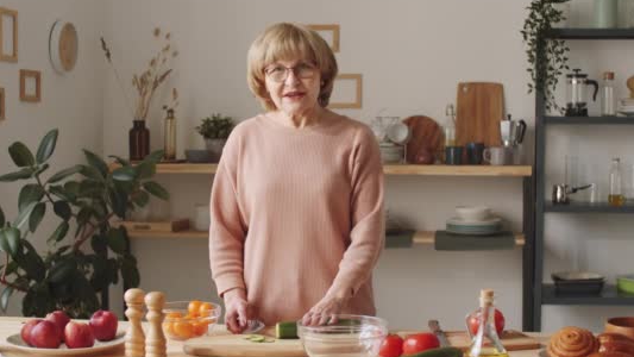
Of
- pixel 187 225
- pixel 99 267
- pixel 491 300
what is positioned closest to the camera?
pixel 491 300

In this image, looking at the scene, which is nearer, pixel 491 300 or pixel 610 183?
pixel 491 300

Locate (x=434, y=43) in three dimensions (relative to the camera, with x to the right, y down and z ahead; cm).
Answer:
(57, -65, 471)

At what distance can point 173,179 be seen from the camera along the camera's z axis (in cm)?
499

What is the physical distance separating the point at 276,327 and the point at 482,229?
2396mm

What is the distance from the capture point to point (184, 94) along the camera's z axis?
16.1ft

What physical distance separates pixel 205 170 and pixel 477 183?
1314mm

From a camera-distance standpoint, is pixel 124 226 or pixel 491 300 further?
pixel 124 226

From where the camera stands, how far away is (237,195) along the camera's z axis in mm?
2454

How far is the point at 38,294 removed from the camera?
380 centimetres

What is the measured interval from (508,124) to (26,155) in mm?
2146

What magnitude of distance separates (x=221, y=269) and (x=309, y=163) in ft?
1.15

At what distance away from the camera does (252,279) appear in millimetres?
2441

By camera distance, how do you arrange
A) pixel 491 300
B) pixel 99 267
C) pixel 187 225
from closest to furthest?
pixel 491 300
pixel 99 267
pixel 187 225

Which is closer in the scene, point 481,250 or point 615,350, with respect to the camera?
point 615,350

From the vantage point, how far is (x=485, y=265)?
15.6ft

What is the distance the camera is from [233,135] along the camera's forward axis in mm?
2485

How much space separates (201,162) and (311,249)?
2.42 m

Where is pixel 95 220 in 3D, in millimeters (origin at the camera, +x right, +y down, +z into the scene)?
(-1034, 197, 4539)

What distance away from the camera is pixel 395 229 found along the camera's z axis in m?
4.60

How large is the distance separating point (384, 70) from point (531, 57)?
27.9 inches

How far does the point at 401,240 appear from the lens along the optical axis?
448 cm

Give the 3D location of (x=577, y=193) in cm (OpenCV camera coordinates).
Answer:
(124, 7, 465)
